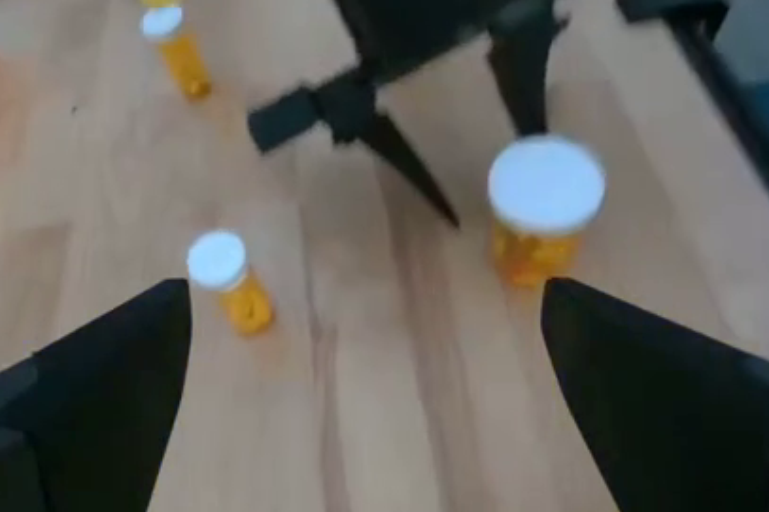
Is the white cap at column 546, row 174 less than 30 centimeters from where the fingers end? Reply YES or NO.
YES

